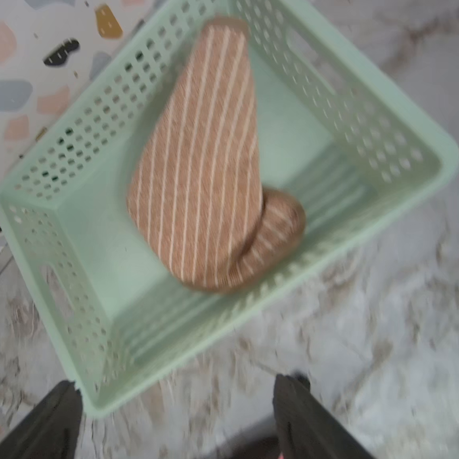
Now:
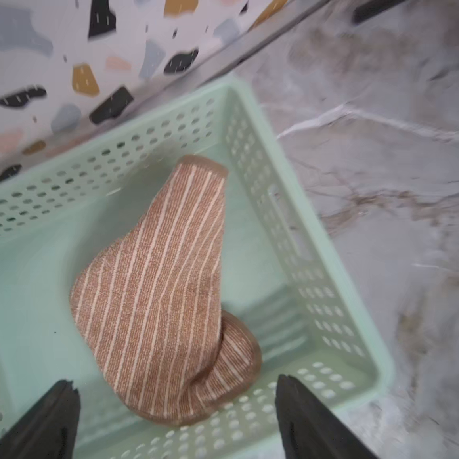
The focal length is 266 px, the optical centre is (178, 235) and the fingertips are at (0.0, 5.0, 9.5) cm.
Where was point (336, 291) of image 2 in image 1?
[376, 100]
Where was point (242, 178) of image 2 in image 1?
[263, 54]
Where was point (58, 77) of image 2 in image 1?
[84, 25]
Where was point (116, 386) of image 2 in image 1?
[171, 269]
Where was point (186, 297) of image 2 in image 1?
[226, 179]
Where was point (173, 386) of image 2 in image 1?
[220, 258]
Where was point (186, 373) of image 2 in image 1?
[232, 246]
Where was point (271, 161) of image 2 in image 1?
[284, 2]
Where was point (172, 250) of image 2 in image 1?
[202, 126]
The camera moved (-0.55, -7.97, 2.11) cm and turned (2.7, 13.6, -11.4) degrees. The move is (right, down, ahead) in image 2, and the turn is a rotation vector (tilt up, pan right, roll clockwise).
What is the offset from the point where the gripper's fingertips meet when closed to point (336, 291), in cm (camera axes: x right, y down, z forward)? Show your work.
In image 1: (376, 100)
Lens distortion: small, but non-square pixels can throw off triangulation
Estimated depth ≈ 19.1 cm
Right of the camera ≈ 11.3 cm
Down from the camera ≈ 3.7 cm
Offset = (right, down, depth) − fingertips = (11.3, 3.7, 19.1) − (0.0, 5.0, 9.5) = (11.3, -1.3, 9.6) cm
If I closed now, would that point be between the fingertips? no
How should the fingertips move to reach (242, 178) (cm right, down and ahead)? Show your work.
In image 1: (263, 54)
Lens distortion: small, but non-square pixels can throw off triangulation
Estimated depth ≈ 27.9 cm
Right of the camera ≈ 6.7 cm
Down from the camera ≈ -5.6 cm
Offset = (right, down, depth) − fingertips = (6.7, -5.6, 27.9) − (0.0, 5.0, 9.5) = (6.7, -10.6, 18.4) cm
If I closed now, would that point be between the fingertips? no
